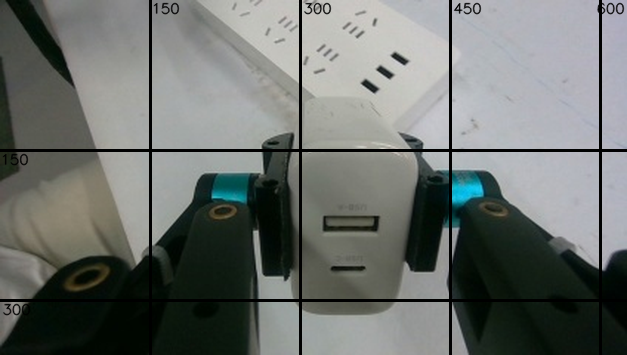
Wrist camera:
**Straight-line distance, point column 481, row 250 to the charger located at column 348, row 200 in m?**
0.031 m.

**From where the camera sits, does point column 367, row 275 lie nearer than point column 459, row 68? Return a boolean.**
True

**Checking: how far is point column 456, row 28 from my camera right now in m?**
0.245 m.

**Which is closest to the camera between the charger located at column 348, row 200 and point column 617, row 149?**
The charger located at column 348, row 200.

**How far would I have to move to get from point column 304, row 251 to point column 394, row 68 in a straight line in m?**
0.157 m.

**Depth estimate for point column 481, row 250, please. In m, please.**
0.066 m.

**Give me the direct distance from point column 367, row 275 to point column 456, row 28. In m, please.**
0.228 m.

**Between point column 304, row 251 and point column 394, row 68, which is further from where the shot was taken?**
Point column 394, row 68.

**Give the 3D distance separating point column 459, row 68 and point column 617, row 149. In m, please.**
0.108 m.

